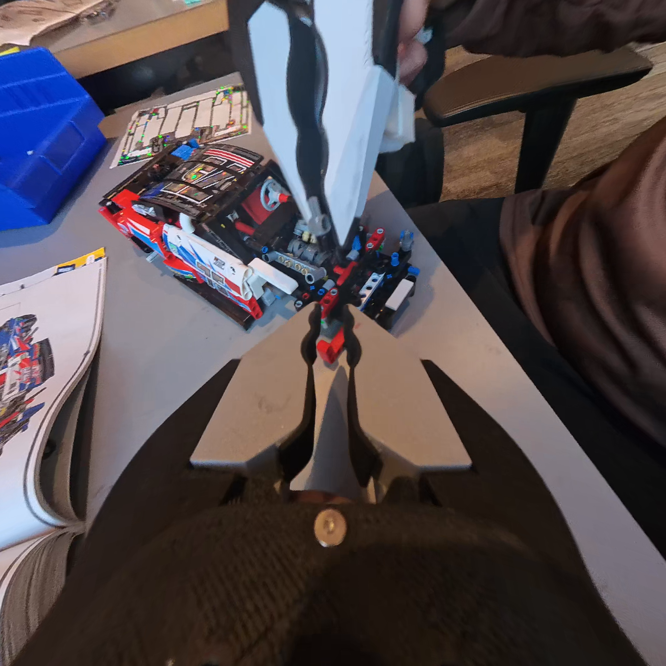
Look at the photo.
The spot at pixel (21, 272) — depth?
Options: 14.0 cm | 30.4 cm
30.4 cm
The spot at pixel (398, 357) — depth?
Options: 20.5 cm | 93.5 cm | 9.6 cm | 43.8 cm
9.6 cm
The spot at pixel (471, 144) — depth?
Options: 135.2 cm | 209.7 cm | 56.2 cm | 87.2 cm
135.2 cm
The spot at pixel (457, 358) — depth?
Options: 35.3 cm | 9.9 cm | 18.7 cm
18.7 cm
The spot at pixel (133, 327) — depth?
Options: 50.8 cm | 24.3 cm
24.3 cm
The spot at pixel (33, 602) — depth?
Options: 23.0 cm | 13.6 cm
13.6 cm
